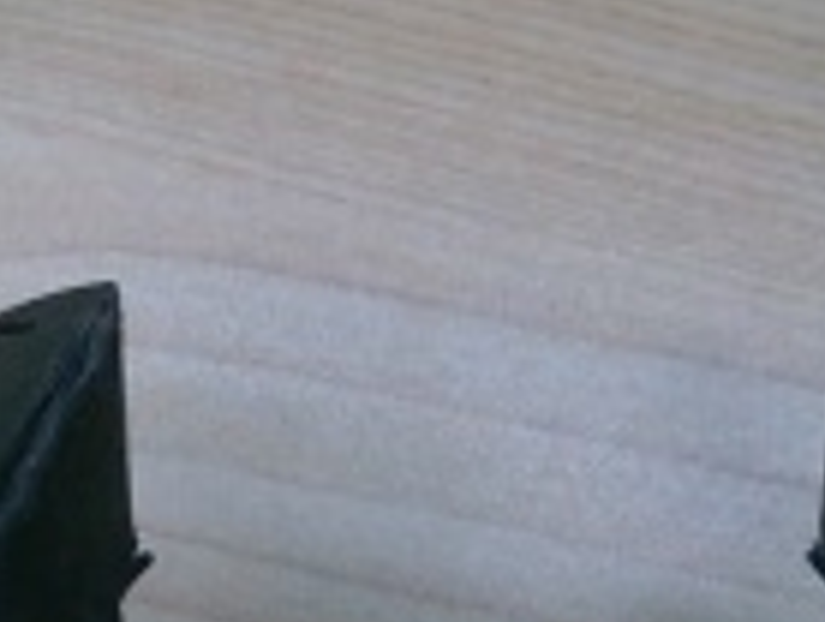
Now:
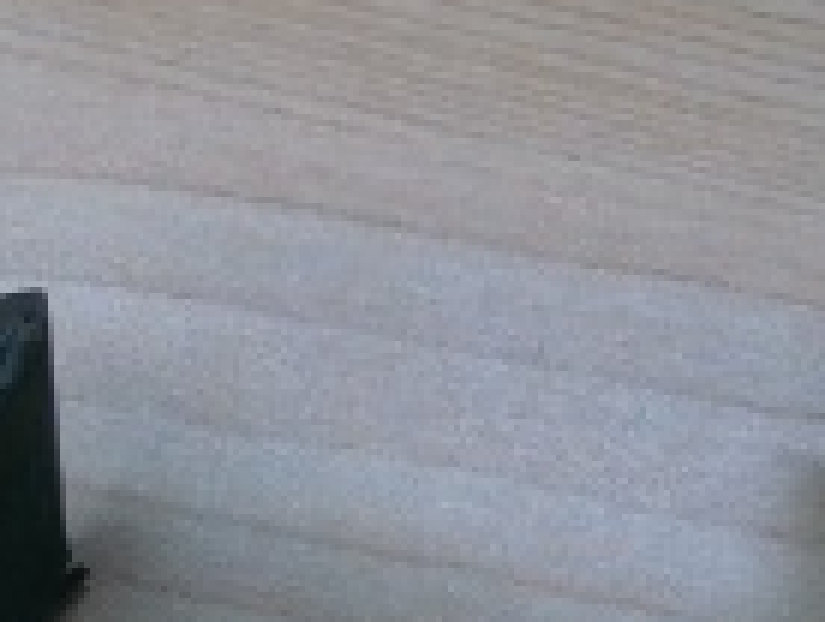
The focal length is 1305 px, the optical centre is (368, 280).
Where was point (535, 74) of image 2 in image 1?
[562, 168]
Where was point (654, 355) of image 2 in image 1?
[660, 426]
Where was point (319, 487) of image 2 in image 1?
[367, 536]
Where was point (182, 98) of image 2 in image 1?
[250, 184]
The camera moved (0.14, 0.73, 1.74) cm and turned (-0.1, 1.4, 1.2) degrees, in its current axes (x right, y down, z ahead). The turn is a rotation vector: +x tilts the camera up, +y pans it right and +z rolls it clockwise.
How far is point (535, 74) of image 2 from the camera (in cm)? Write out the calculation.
Match in image 1: (562, 168)
Lens distortion: small
Corrected for the turn = (562, 168) rotated by (0.1, -1.4, -1.2) degrees = (527, 162)
Disparity in y = 162 - 74 = 88 px
Pixels from centre = 162 - 280 = -118 px
Depth = (focal length * move down - pixels from centre * move ahead) / disparity = (1305 * 0.73 - (-118) * 1.74) / 88 = (952.65 - (-205.32)) / 88 = 1157.97 / 88 = 13.2 cm
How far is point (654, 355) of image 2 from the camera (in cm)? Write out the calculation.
Match in image 1: (660, 426)
Lens distortion: small
Corrected for the turn = (660, 426) rotated by (0.1, -1.4, -1.2) degrees = (630, 417)
Disparity in y = 417 - 355 = 62 px
Pixels from centre = 417 - 280 = 137 px
Depth = (focal length * move down - pixels from centre * move ahead) / disparity = (1305 * 0.73 - 137 * 1.74) / 62 = (952.65 - 238.38) / 62 = 714.27 / 62 = 11.5 cm
